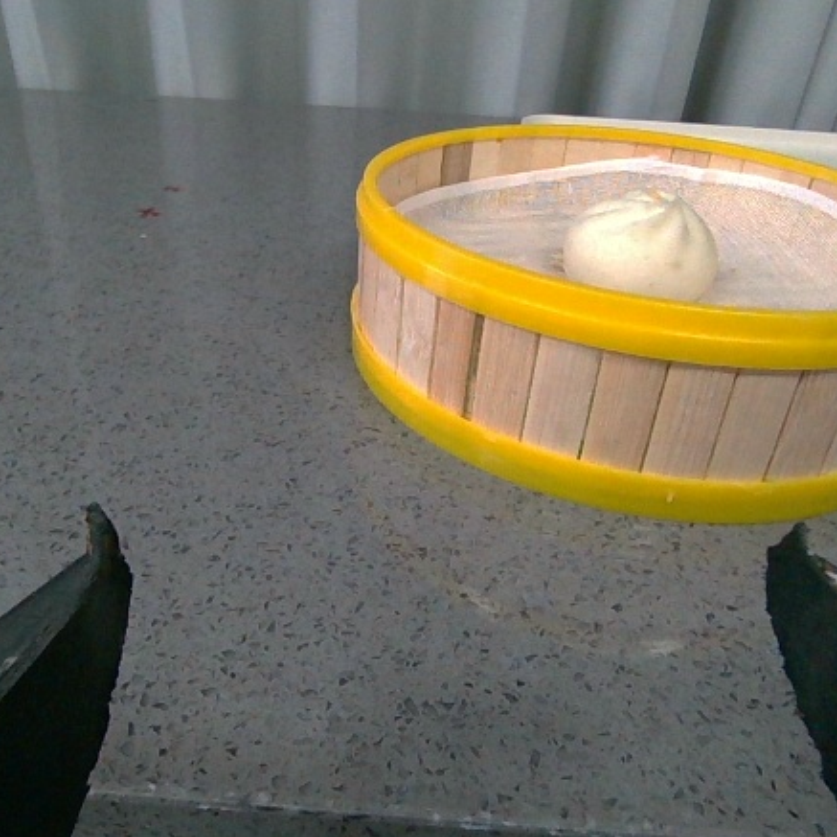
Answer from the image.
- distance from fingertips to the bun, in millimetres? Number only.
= 209
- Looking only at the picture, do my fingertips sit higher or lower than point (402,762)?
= higher
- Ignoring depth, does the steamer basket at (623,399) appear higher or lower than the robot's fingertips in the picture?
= higher
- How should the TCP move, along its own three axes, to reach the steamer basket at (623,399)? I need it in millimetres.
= right by 61, down by 35, forward by 107
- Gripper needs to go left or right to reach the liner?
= right
